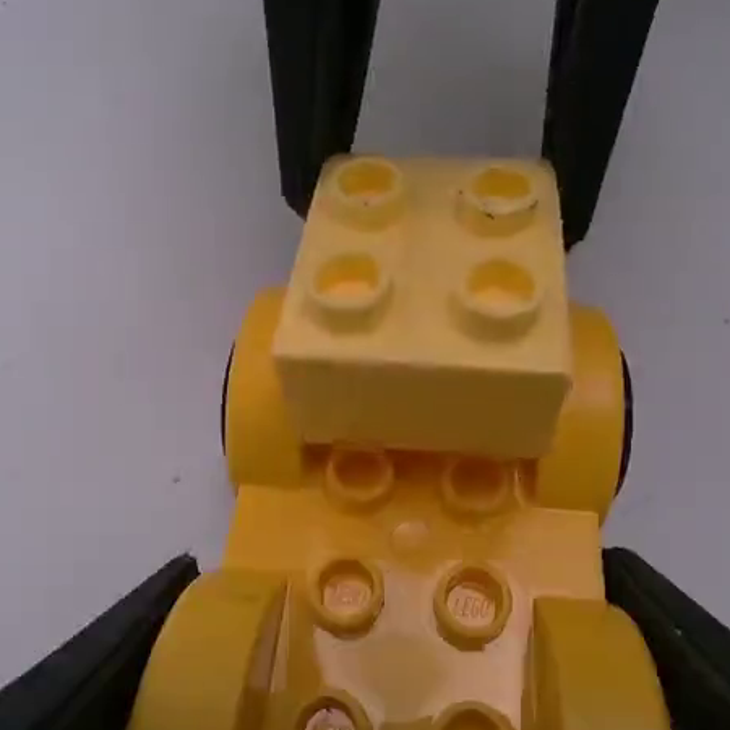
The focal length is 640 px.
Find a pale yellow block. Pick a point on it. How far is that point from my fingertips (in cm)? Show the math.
Where the fingertips would meet: at (401, 588), depth ≈ 9.5 cm
Pale yellow block: at (424, 312), depth ≈ 7.2 cm
Forward = object depth − fingertip depth = 7.2 − 9.5 = -2.3 cm
Right of the fingertips ≈ 0.2 cm
Down from the fingertips ≈ -4.0 cm
Straight-line distance = √(forward² + right² + down²) = √((-2.3)² + 0.2² + (-4.0)²) = 4.6 cm
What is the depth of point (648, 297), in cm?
13.9
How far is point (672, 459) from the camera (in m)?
0.12
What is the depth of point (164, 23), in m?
0.19
